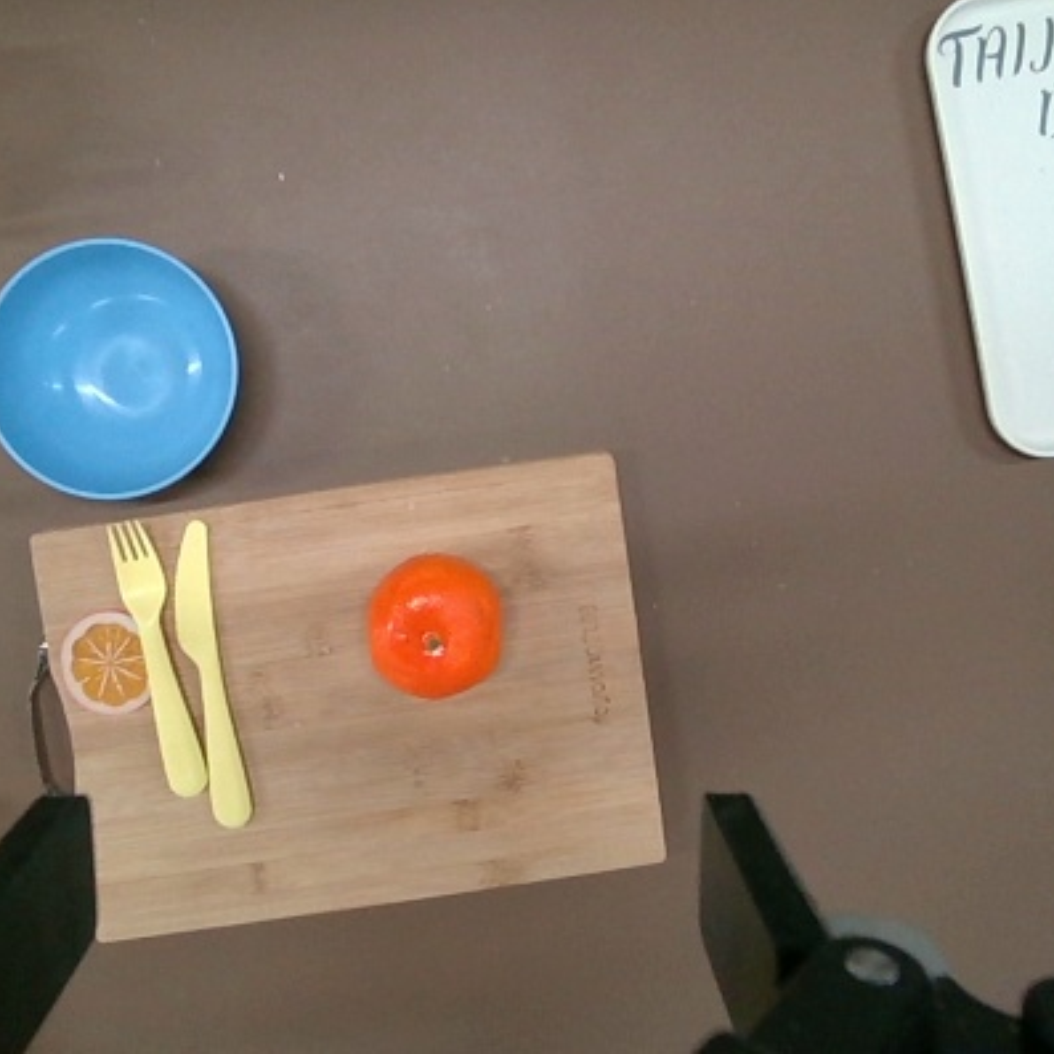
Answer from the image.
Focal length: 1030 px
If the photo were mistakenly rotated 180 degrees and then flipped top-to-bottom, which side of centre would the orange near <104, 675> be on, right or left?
Right
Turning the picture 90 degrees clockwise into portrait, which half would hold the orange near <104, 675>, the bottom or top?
Top
